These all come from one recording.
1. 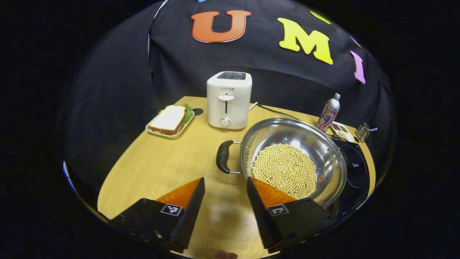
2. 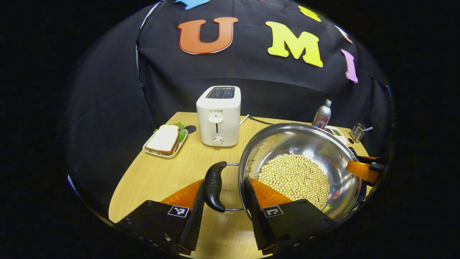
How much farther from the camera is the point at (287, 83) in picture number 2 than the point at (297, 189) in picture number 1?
0.309 m
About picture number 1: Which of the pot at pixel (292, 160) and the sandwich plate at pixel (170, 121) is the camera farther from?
The sandwich plate
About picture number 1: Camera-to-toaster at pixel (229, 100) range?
0.266 m
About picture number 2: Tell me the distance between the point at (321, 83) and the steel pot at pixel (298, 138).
0.539 m
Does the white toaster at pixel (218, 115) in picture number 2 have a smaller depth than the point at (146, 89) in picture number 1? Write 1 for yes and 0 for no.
1
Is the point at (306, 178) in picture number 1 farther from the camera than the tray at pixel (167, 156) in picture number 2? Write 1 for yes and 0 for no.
0
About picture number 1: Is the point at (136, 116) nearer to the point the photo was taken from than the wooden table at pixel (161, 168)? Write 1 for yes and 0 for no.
0
